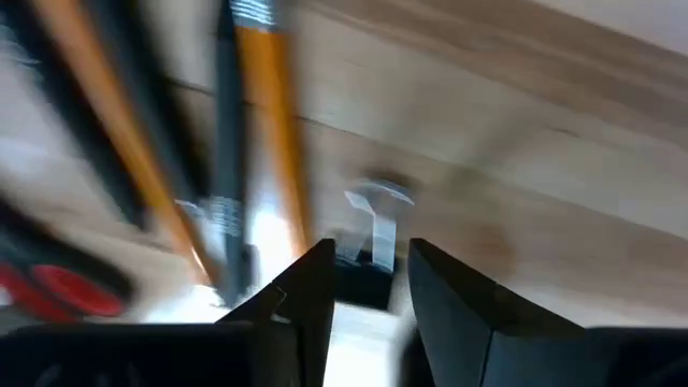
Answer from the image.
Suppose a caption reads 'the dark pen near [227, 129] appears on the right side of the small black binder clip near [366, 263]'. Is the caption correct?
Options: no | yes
no

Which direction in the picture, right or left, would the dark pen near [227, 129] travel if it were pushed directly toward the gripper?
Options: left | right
right

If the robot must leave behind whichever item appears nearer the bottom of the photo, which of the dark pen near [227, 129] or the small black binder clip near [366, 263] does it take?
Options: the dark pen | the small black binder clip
the dark pen

